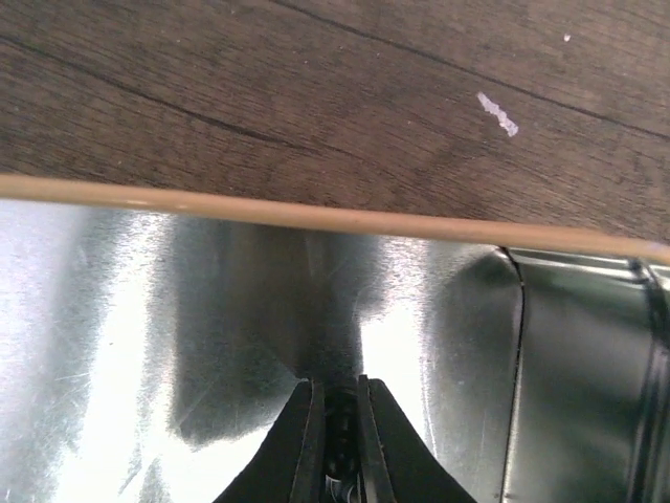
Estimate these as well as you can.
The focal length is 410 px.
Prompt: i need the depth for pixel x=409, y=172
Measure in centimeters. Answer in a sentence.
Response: I'd say 10.7 centimetres.

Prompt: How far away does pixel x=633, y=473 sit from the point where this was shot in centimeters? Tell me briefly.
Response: About 7.3 centimetres from the camera.

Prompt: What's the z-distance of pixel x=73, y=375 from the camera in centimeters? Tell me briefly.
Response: Around 9.7 centimetres.

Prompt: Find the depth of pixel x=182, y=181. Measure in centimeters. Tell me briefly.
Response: Looks like 9.9 centimetres.

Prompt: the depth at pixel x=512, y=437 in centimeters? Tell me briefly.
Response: 11.6 centimetres.

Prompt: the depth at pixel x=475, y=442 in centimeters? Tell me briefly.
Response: Depth: 11.6 centimetres.

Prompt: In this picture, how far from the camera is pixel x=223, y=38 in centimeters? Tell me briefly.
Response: Estimated at 9.8 centimetres.

